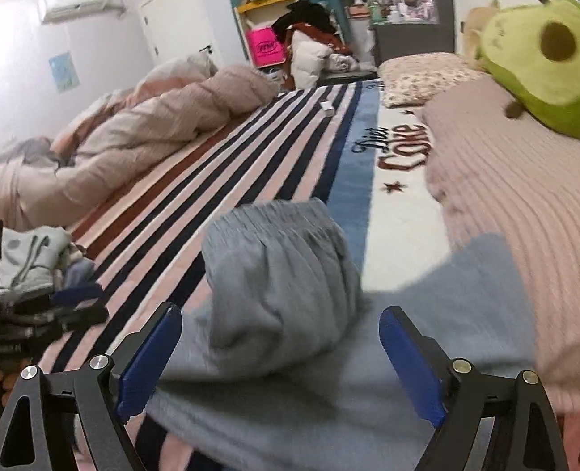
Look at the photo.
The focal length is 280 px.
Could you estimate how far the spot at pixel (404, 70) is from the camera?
Approximately 0.817 metres.
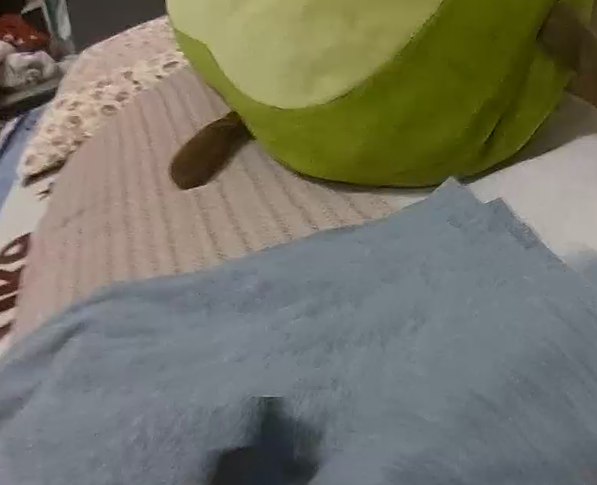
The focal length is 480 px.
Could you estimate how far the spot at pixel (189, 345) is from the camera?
Approximately 0.167 metres.
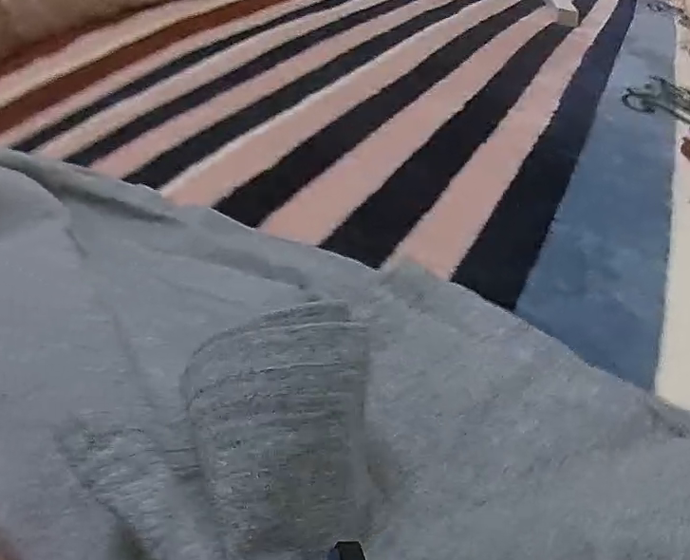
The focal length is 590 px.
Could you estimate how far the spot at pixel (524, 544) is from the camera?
Approximately 0.139 metres.
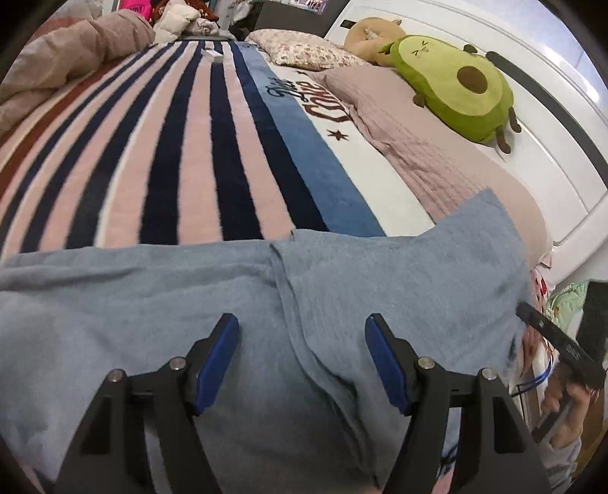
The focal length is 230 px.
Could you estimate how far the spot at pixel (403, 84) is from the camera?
Approximately 0.421 metres.
